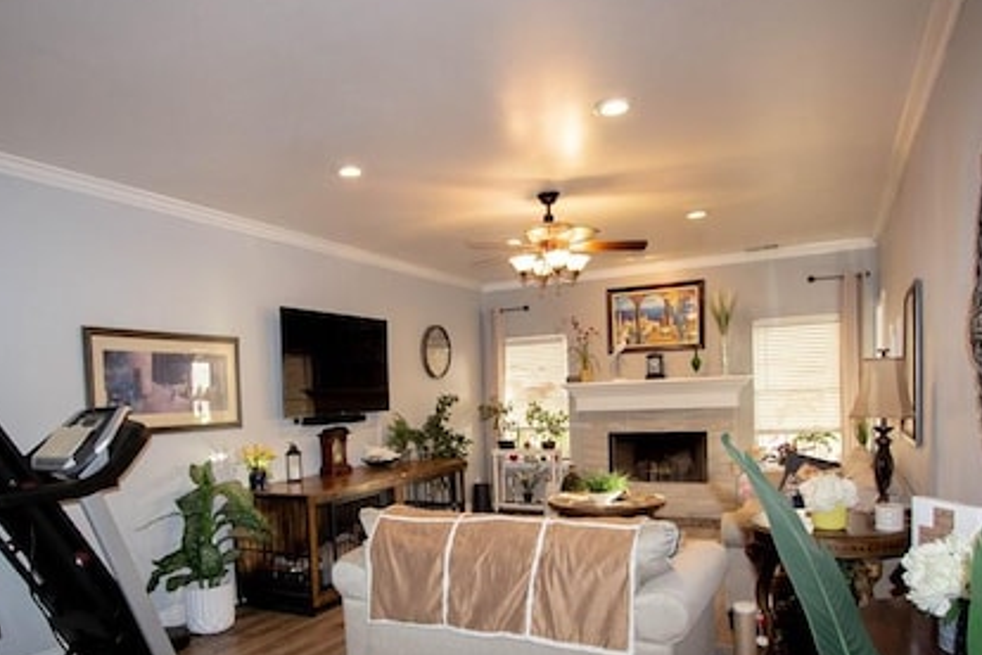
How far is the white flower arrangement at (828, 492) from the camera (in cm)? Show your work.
Edge pixels: (798, 491), (858, 491)
Real span ≈ 25.3 cm
Apparent span = 858 − 798 = 60 px
Focal length ≈ 710 px
Depth = focal length × real span ÷ apparent span = 710 × 25.3 ÷ 60 = 299.4 cm
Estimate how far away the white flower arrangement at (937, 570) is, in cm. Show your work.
Edge pixels: (937, 539), (937, 618)
Real span ≈ 18.4 cm
Apparent span = 618 − 539 = 79 px
Depth = focal length × real span ÷ apparent span = 710 × 18.4 ÷ 79 = 165.4 cm
